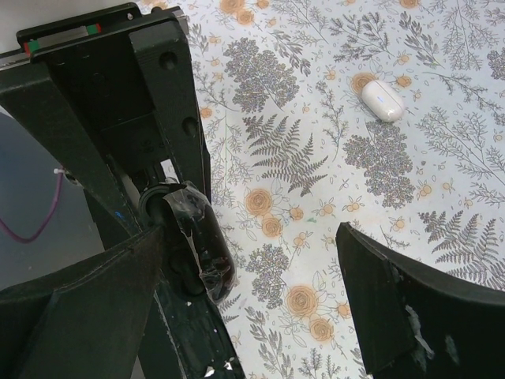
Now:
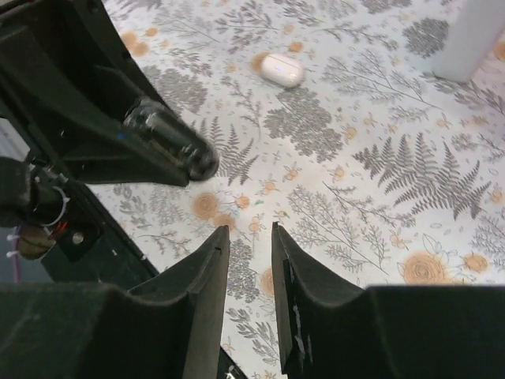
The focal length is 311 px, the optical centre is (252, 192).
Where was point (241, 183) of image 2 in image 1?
[301, 195]
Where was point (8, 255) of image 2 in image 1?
[55, 171]
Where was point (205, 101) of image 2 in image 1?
[293, 99]
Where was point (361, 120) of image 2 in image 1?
[441, 182]
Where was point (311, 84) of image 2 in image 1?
[404, 126]
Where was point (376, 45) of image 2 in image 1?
[486, 113]
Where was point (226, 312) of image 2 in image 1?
[245, 308]
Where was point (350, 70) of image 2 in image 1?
[449, 128]
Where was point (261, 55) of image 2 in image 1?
[366, 76]
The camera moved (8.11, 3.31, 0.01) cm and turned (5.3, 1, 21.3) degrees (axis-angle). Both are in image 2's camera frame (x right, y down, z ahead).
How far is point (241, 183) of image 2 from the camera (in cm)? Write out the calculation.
Same point in image 1: (301, 195)
Lens distortion: small
Without the rotation = (301, 195) rotated by (-5.3, -1, -21.3) degrees = (299, 206)
Disparity in x = 299 - 241 = 58 px
Pixels from centre = 299 - 252 = 47 px
Depth = (focal length * move right - pixels from centre * move ahead) / disparity = (311 * 8.11 - 47 * 0.01) / 58 = (2522.21 - 0.47) / 58 = 2521.74 / 58 = 43.5 cm
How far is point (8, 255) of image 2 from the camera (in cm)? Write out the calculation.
Same point in image 1: (55, 171)
Lens distortion: small
Without the rotation = (55, 171) rotated by (-5.3, -1, -21.3) degrees = (57, 275)
Disparity in x = 57 - 8 = 49 px
Pixels from centre = 57 - 252 = -195 px
Depth = (focal length * move right - pixels from centre * move ahead) / disparity = (311 * 8.11 - (-195) * 0.01) / 49 = (2522.21 - (-1.95)) / 49 = 2524.16 / 49 = 51.5 cm
